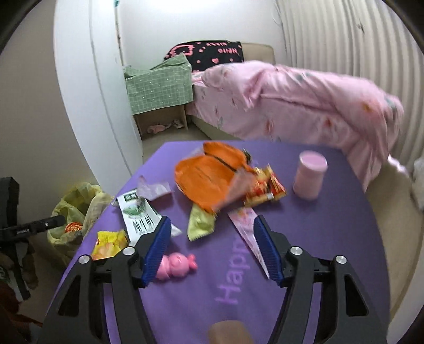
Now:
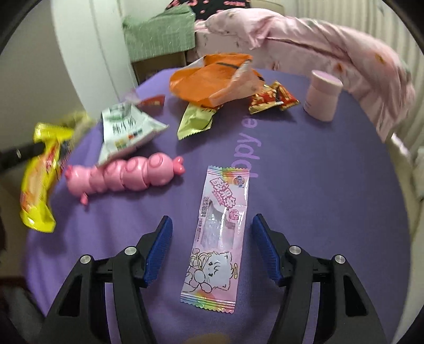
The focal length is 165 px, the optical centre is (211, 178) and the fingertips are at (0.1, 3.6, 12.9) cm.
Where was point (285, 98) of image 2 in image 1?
[275, 188]
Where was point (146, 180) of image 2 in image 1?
[169, 273]
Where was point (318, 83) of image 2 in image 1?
[305, 170]
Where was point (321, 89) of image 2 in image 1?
[307, 175]
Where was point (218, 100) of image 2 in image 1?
[218, 208]
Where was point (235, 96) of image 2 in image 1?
[232, 200]
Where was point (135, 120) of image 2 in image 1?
[152, 220]
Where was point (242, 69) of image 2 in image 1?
[237, 178]
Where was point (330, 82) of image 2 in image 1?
[315, 169]
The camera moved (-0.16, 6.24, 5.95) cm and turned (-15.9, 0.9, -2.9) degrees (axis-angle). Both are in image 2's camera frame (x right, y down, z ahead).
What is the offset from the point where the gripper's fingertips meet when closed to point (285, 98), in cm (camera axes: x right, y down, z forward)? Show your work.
Same point in image 1: (275, 188)
Lens distortion: too large to triangulate
Depth ≈ 19.0 cm
Right of the camera ≈ 10.2 cm
Down from the camera ≈ -11.0 cm
From the fingertips = (right, down, depth) - fingertips = (10.2, -11.0, 19.0) - (0.1, 3.6, 12.9) = (10.1, -14.6, 6.1) cm
Is that point where the fingertips would close? no
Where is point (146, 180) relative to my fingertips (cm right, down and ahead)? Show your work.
Same point in image 1: (169, 273)
Lens distortion: too large to triangulate
Depth ≈ 14.1 cm
Right of the camera ≈ -5.9 cm
Down from the camera ≈ 0.1 cm
From the fingertips = (right, down, depth) - fingertips = (-5.9, 0.1, 14.1) - (0.1, 3.6, 12.9) = (-6.0, -3.5, 1.2) cm
Is that point where the fingertips would close? no
